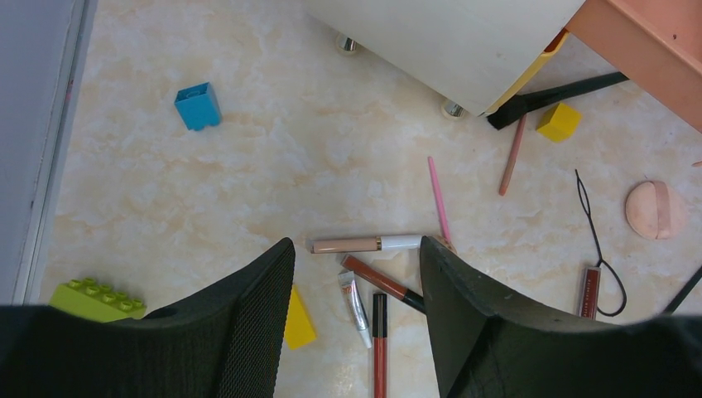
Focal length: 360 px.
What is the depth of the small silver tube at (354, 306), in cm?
33.2
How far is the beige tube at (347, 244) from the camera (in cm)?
33.9
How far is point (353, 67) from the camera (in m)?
0.367
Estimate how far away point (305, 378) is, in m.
0.327
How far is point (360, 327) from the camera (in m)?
0.324
